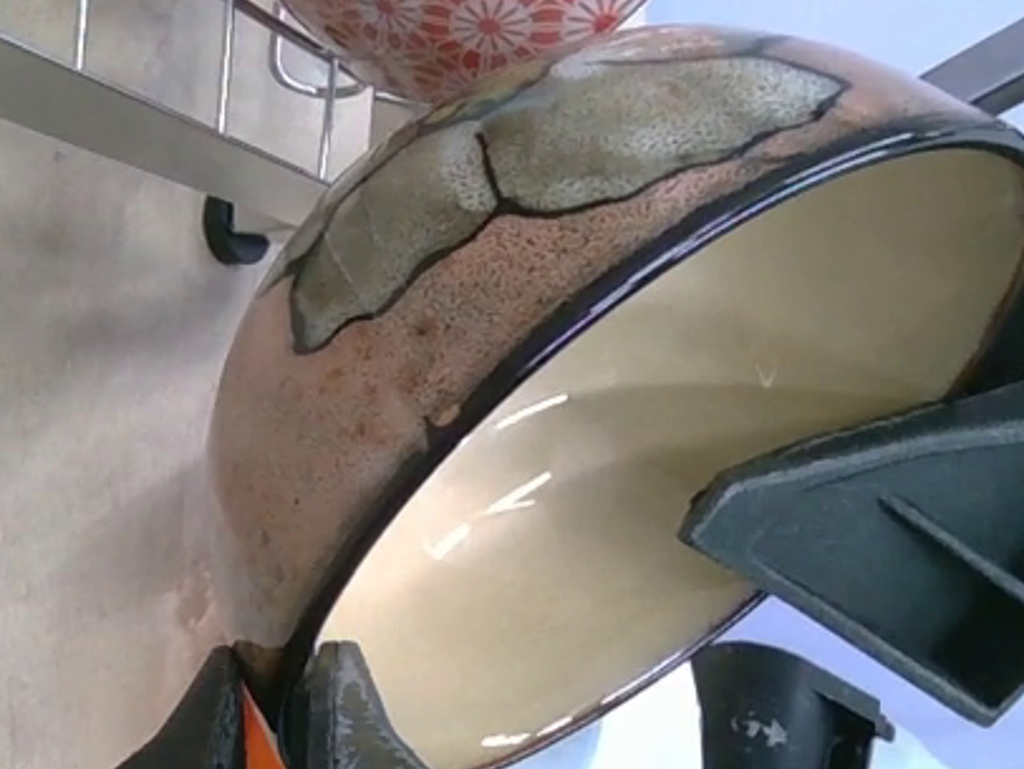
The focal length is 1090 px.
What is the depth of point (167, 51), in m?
0.264
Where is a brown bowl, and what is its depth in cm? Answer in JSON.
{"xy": [667, 263], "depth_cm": 10.8}
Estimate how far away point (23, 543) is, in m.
0.242
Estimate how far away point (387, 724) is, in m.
0.114
